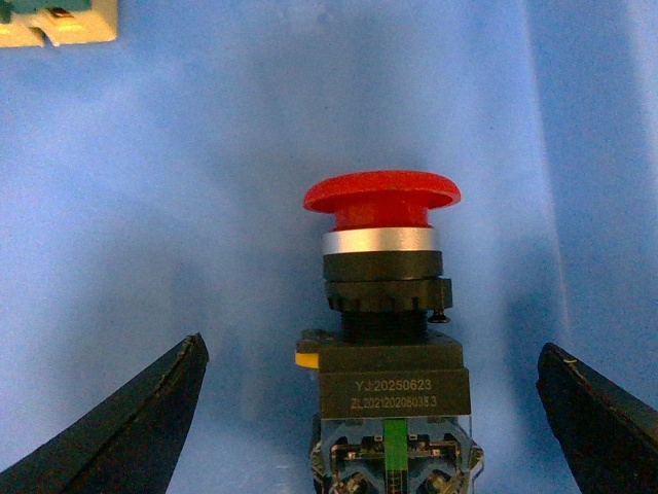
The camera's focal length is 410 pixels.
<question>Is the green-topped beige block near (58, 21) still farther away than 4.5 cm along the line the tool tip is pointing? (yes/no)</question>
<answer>yes</answer>
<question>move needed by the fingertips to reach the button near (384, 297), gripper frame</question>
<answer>right 0.3 cm / up 1.8 cm / back 0.7 cm</answer>
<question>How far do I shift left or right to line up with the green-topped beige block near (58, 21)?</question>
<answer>left 8.7 cm</answer>
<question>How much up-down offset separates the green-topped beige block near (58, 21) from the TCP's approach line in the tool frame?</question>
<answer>up 6.9 cm</answer>
